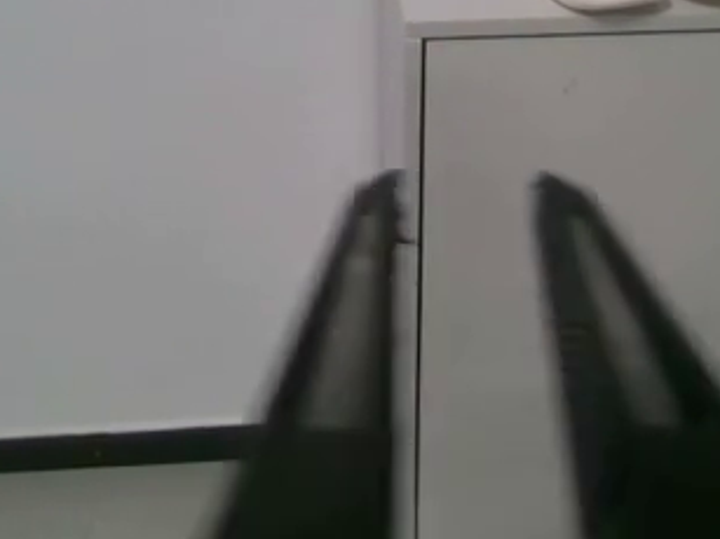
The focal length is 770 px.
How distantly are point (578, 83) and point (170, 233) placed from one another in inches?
15.40

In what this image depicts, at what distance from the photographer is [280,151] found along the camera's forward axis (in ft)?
1.905

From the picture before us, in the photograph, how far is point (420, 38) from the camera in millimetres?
305

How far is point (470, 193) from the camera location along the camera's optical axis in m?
0.357

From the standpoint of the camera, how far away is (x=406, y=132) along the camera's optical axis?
334 millimetres

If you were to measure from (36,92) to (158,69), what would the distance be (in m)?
0.088

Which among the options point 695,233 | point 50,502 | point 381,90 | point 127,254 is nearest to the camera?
point 695,233

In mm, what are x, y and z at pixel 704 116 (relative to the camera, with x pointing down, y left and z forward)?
(-71, -159, 342)

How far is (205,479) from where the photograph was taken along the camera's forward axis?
794 mm

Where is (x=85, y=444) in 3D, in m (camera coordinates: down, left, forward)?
(0.168, 0.264, 0.767)

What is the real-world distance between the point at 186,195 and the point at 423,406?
0.262 metres

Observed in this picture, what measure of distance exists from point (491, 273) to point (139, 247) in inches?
13.50

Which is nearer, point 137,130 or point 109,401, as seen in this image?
point 137,130

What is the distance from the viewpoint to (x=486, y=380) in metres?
0.454

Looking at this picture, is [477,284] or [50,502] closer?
[477,284]

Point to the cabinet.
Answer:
[683,216]

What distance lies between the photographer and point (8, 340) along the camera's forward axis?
2.262ft

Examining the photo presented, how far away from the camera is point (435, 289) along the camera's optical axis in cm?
39.6
